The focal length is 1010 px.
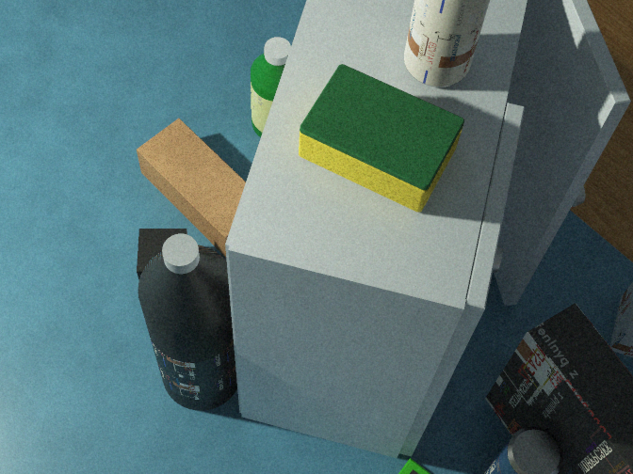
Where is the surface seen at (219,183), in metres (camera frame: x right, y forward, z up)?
(-0.112, 1.164, 0.061)

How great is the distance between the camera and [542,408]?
3.260 ft

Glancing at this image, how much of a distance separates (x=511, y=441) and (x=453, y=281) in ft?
0.99

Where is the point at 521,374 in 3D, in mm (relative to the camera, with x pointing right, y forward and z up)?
(201, 999, -135)

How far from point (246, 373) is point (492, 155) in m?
0.34

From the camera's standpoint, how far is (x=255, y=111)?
1218 mm

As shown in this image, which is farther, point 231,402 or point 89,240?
point 89,240

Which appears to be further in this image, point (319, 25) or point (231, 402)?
point (231, 402)

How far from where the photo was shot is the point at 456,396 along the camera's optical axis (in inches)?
44.10

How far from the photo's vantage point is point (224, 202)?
3.783 ft

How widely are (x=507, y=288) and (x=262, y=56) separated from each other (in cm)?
38.3

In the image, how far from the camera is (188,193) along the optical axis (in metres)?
1.16

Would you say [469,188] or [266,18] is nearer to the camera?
[469,188]

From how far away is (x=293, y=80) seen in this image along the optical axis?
0.80m

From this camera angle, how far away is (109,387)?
1.11 meters

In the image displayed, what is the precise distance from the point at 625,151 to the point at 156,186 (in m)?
1.42

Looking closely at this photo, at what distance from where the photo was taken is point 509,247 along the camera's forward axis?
1115 mm
